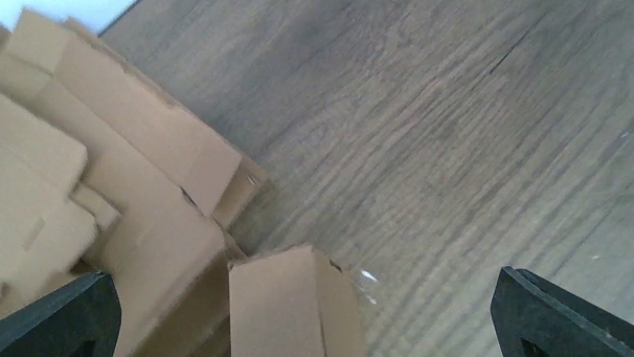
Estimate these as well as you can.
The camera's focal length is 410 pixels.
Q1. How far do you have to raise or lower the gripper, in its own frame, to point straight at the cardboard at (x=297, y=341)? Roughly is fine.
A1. You'd move 9 centimeters down.

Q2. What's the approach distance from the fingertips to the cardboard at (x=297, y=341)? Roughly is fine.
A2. That'd be 7 centimeters.

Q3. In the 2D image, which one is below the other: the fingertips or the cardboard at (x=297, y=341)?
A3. The cardboard at (x=297, y=341) appears below the fingertips in the 2D image.

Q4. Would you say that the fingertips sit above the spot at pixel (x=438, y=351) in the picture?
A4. Yes.

